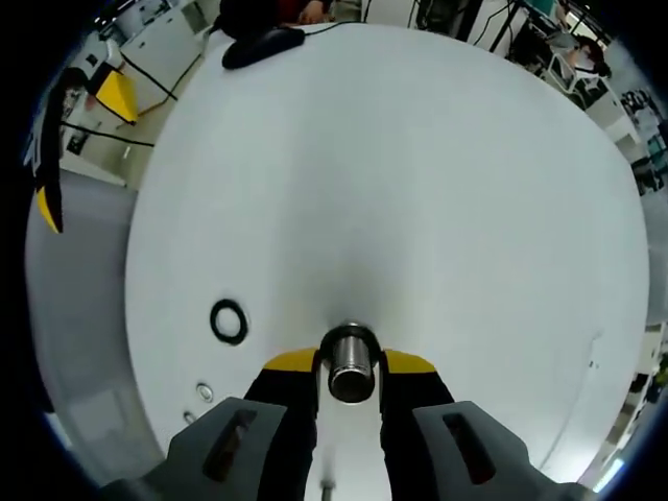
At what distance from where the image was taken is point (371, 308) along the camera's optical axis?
14.3cm

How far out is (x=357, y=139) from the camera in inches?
6.25

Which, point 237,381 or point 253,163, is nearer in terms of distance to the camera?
point 237,381

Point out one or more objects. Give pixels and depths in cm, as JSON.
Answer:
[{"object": "large bolt", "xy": [350, 365], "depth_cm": 8.1}]

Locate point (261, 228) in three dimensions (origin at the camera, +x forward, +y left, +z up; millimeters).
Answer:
(153, 58, 20)

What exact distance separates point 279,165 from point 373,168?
0.072m

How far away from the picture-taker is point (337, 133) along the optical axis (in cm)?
16.0

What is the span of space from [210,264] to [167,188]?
0.103 meters

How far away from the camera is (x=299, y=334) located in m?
0.143

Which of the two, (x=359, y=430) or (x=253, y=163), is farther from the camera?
(x=253, y=163)

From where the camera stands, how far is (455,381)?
133 mm

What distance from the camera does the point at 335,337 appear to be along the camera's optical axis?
126 millimetres

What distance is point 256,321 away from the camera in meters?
0.145

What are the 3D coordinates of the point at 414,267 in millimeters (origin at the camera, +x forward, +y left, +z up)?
(145, -50, -8)

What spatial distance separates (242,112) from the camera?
16.8cm

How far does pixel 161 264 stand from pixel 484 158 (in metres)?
0.308

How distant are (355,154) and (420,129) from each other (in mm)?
64

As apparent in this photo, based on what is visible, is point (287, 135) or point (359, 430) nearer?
point (359, 430)
